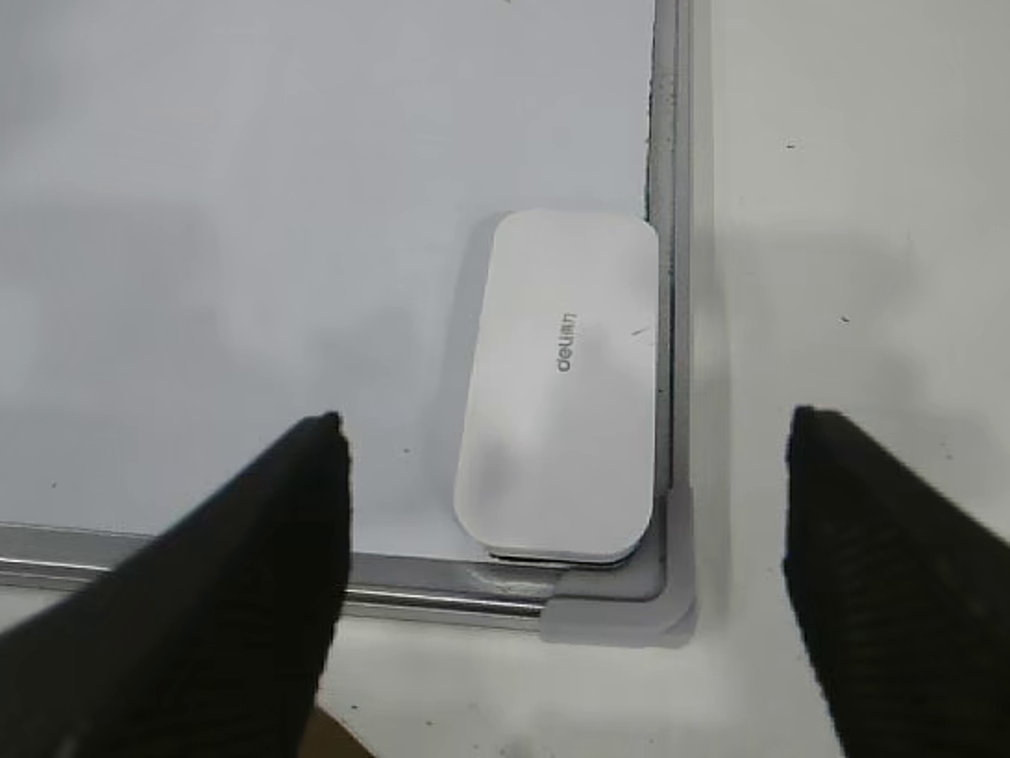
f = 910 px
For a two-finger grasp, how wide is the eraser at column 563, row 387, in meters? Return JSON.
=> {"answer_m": 0.061}
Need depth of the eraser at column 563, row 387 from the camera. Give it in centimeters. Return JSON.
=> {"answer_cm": 30.1}
